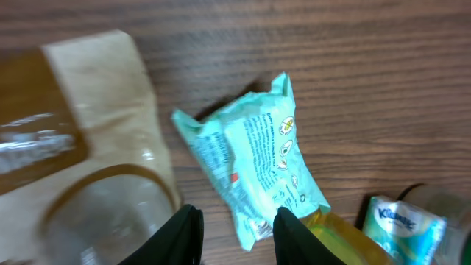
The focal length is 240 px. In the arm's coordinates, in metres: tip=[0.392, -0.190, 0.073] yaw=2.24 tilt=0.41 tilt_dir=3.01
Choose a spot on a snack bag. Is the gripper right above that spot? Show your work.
Snack bag: at (243, 142)
Going straight down, the gripper lands at: (205, 168)
Offset right in the picture ≈ 0.022 m
Offset up in the picture ≈ 0.018 m
Picture right, in the arm's axes = (cos(yaw), sin(yaw)) = (cos(2.24), sin(2.24)) = (-0.620, 0.784)
Picture up, in the arm's axes = (-sin(yaw), cos(yaw)) = (-0.784, -0.620)
Move = offset right · picture right + offset up · picture up = 0.022 · (-0.620, 0.784) + 0.018 · (-0.784, -0.620) = (-0.028, 0.006) m
Target = tip + move = (0.392, -0.190) + (-0.028, 0.006) = (0.364, -0.184) m
Length of the move = √((-0.028)² + 0.006²) = 0.029 m
Lined up (within 0.02 m)? 0.029 ≥ 0.02, so no
